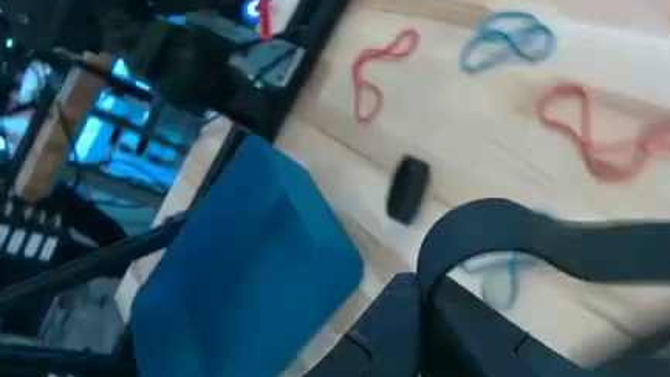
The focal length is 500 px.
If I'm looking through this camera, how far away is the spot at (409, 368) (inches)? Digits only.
2.5

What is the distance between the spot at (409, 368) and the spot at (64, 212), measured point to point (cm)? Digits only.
188.3

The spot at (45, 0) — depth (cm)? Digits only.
30.8

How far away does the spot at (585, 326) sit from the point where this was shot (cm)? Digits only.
28.3

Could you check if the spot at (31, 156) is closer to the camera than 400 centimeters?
Yes

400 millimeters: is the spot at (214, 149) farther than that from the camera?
Yes

